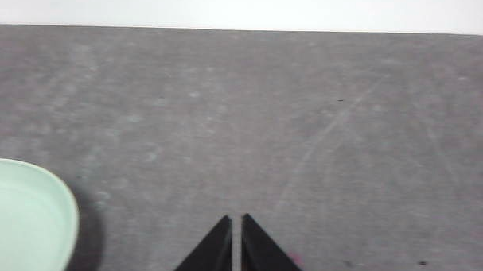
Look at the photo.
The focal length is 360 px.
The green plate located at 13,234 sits 223 mm from the gripper's fingertips.
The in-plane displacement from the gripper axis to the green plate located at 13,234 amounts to 165 mm left and 89 mm down.
